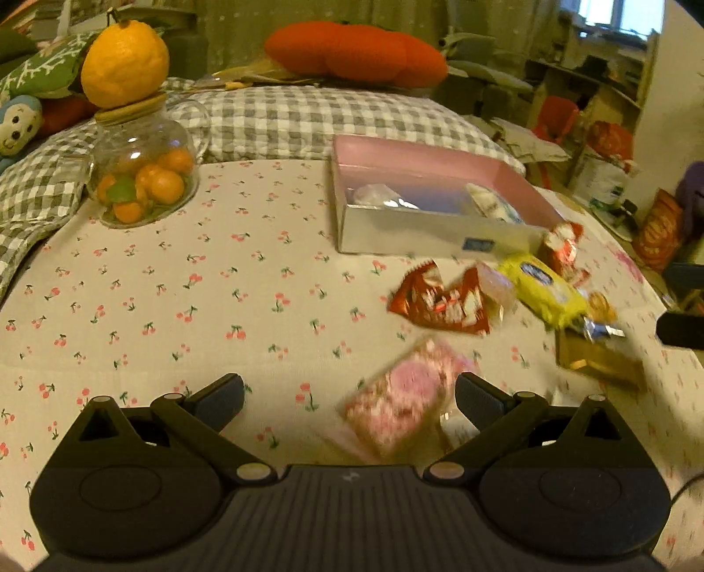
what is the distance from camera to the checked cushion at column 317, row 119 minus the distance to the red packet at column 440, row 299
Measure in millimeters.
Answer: 193
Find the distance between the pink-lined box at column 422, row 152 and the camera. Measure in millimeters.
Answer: 412
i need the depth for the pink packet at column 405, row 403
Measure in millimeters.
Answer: 161
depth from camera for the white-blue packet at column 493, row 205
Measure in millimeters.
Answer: 347
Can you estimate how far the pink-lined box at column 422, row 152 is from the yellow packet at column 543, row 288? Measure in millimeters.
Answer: 264
